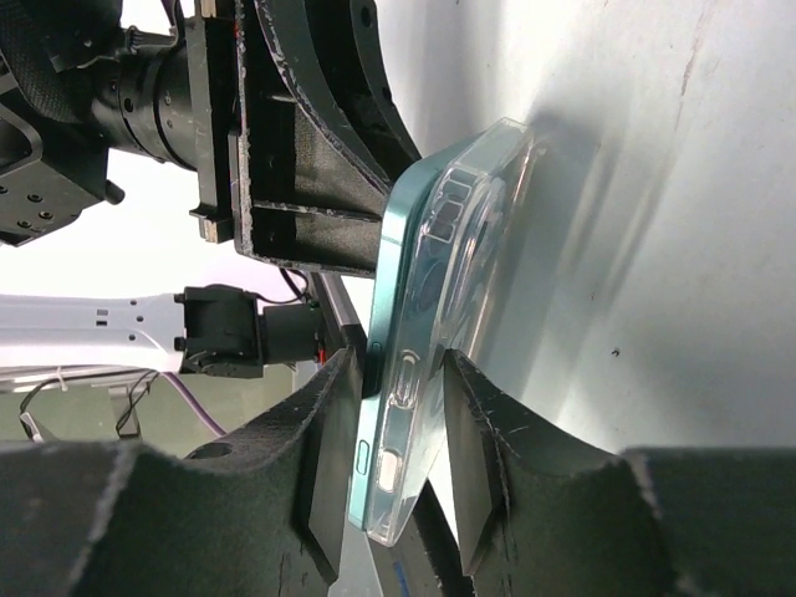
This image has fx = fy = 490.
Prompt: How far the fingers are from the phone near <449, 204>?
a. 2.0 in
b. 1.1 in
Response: a.

